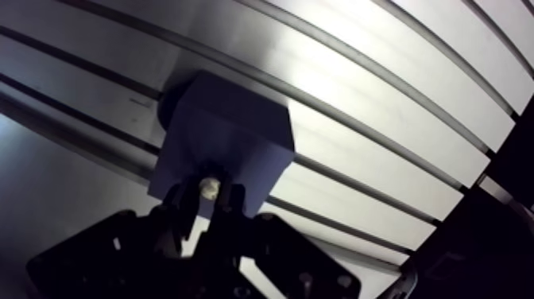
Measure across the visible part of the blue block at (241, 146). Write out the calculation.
Physical size ≈ 7.8 cm
Edge pixels: (165, 131), (293, 157)
Size in the image = sqrt((293 - 165)^2 + (157 - 131)^2) = 131 px
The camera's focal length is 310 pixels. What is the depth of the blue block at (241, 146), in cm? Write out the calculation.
Depth = focal length * physical size / size in the image = 310 * 7.8 / 131 = 18.5 cm
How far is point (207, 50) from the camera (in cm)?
22.4
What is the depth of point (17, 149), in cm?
24.9
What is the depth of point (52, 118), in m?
0.247
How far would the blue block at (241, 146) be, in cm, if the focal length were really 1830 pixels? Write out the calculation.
Depth = focal length * physical size / size in the image = 1830 * 7.8 / 131 = 109.0 cm
